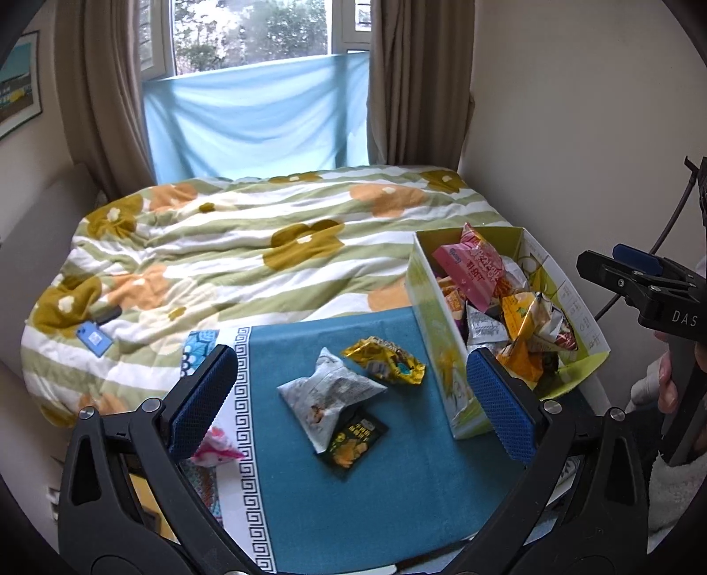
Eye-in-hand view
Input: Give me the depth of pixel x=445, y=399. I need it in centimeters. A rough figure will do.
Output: Its depth is about 32 cm.
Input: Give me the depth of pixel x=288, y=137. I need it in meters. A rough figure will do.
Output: 1.25 m, roughly.
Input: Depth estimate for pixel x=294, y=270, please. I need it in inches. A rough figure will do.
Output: Its depth is about 29 in.
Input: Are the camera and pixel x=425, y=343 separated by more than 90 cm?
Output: no
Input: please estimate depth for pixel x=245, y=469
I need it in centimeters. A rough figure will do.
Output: Approximately 26 cm.
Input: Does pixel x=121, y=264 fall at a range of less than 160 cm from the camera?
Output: yes
